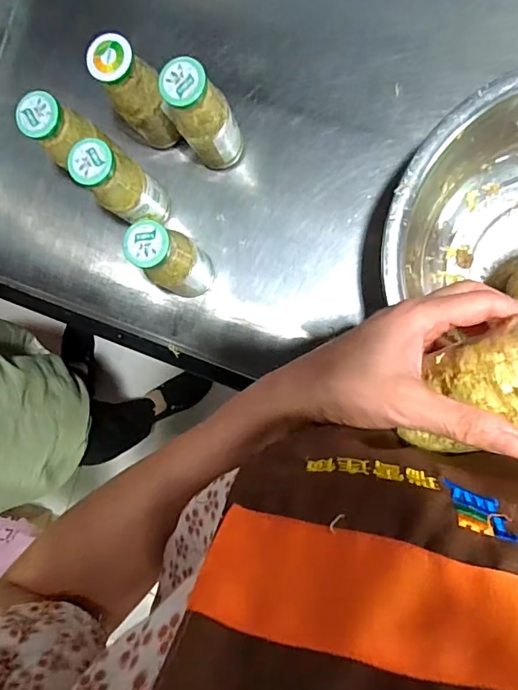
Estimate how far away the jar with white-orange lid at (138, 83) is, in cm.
56.4
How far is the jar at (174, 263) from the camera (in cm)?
56.4
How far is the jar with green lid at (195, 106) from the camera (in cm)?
55.5
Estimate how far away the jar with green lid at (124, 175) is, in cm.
57.1
